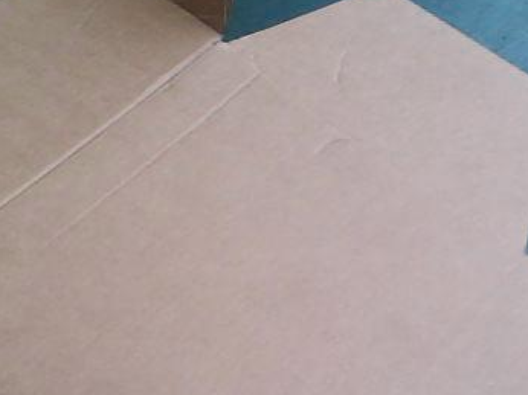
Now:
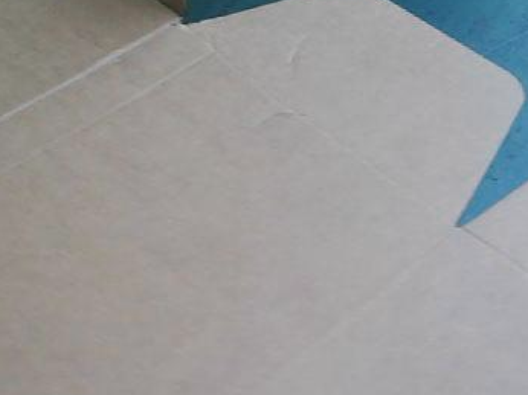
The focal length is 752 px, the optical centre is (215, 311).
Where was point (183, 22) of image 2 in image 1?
[224, 39]
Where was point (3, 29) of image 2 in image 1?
[43, 51]
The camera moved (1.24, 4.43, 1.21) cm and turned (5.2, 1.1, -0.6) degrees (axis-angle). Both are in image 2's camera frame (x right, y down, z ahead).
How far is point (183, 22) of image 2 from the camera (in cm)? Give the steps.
Same point in image 1: (224, 39)
Lens distortion: small
Corrected for the turn = (224, 39) rotated by (-5.2, -1.1, 0.6) degrees = (212, 114)
Disparity in y = 114 - 22 = 92 px
Pixels from centre = 114 - 311 = -197 px
Depth = (focal length * move down - pixels from centre * move ahead) / disparity = (752 * 4.43 - (-197) * 1.21) / 92 = (3331.36 - (-238.37)) / 92 = 3569.73 / 92 = 38.8 cm
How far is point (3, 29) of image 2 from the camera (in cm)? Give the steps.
Same point in image 1: (43, 51)
Lens distortion: small
Corrected for the turn = (43, 51) rotated by (-5.2, -1.1, 0.6) degrees = (35, 123)
Disparity in y = 123 - 29 = 94 px
Pixels from centre = 123 - 311 = -188 px
Depth = (focal length * move down - pixels from centre * move ahead) / disparity = (752 * 4.43 - (-188) * 1.21) / 94 = (3331.36 - (-227.48)) / 94 = 3558.84 / 94 = 37.9 cm
